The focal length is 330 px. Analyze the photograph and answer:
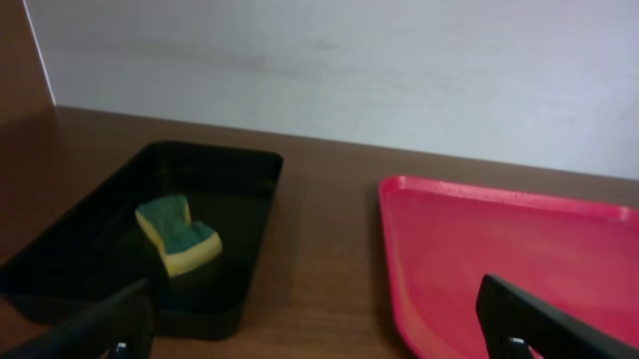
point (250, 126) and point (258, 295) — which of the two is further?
point (250, 126)

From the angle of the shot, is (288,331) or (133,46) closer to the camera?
(288,331)

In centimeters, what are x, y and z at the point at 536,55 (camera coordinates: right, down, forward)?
(35.8, -20.7, 53.1)

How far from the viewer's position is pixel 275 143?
0.592 meters

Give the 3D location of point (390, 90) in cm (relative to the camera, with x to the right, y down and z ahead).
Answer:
(12.5, -16.0, 57.5)

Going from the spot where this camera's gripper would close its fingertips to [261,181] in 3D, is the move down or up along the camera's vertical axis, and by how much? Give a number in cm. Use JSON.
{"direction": "up", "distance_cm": 3.1}

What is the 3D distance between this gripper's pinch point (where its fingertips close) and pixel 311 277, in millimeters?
239

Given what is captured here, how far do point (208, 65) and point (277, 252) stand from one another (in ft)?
1.291

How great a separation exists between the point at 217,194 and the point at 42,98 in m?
0.466

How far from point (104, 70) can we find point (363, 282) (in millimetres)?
602

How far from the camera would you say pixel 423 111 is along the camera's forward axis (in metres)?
0.590

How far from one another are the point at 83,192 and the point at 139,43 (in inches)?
11.96

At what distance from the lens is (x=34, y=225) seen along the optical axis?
0.348m

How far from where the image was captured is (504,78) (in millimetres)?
552

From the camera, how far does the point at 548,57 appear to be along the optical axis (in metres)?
0.532

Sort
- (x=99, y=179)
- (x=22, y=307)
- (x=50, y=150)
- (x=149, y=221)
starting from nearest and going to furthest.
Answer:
(x=22, y=307) < (x=149, y=221) < (x=99, y=179) < (x=50, y=150)

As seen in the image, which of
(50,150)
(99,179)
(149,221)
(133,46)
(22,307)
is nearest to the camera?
(22,307)

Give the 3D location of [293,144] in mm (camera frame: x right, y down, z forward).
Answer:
(-50, -67, 596)

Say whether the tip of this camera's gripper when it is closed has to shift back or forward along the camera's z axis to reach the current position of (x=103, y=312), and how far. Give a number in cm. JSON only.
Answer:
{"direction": "back", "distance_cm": 2.3}

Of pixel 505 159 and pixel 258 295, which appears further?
pixel 505 159

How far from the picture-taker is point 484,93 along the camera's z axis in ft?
1.862

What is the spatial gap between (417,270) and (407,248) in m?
0.034

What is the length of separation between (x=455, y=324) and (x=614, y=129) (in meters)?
0.551

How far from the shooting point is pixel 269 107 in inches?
23.90

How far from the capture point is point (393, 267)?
0.334 meters

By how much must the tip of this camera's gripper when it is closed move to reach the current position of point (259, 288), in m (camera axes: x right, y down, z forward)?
(-0.057, 0.069, 0.213)

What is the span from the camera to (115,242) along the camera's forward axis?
0.334 metres
